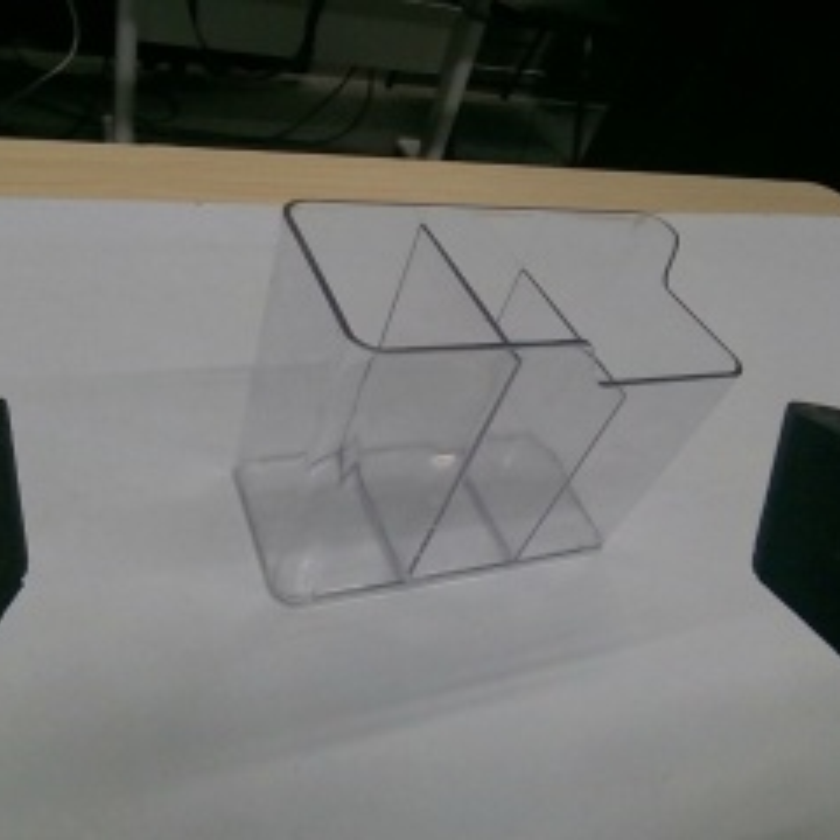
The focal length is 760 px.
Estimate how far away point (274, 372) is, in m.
0.212
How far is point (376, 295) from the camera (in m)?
0.229
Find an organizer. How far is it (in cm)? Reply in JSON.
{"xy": [491, 376], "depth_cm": 17.9}
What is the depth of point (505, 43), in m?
2.197
